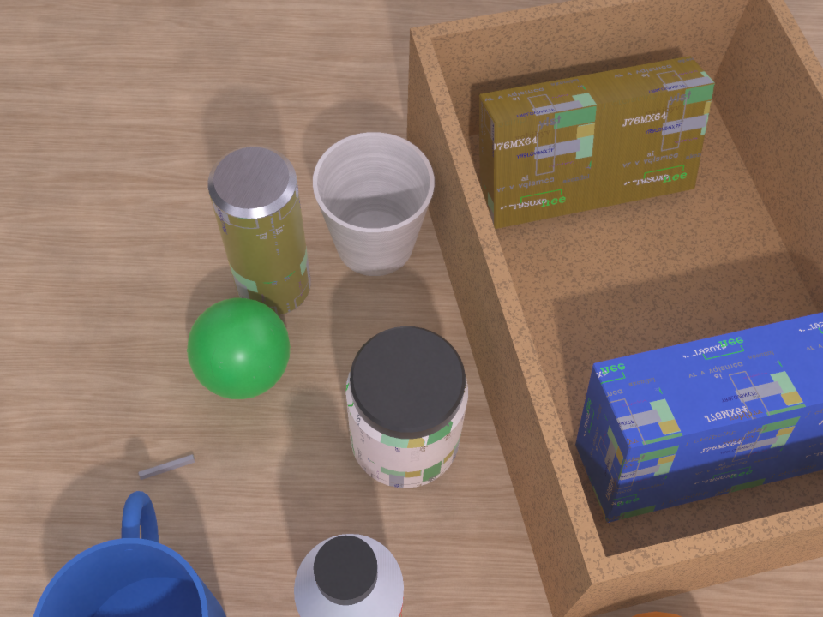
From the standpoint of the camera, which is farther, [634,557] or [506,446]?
[506,446]

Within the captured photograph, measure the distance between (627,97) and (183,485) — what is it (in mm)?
392

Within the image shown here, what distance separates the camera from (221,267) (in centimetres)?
70.6

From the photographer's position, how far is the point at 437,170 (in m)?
0.665

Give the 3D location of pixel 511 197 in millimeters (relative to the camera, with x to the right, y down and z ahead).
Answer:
(71, -79, 693)

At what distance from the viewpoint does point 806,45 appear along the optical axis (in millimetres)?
658

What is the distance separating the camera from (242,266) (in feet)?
2.059

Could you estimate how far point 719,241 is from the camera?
0.723 metres

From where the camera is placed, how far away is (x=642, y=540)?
617 mm

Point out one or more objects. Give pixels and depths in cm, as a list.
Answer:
- can [261, 226]: 58.2 cm
- cup [374, 199]: 71.7 cm

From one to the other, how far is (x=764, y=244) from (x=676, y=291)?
3.20 inches

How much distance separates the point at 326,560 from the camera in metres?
0.457

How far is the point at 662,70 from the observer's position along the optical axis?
68.0 centimetres

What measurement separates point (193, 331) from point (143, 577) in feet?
0.505

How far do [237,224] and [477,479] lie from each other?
0.226m

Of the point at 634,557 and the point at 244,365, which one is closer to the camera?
the point at 634,557

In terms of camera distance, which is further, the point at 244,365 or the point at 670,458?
the point at 244,365

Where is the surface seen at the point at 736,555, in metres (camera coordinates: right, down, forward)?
(0.175, 0.133, 0.524)
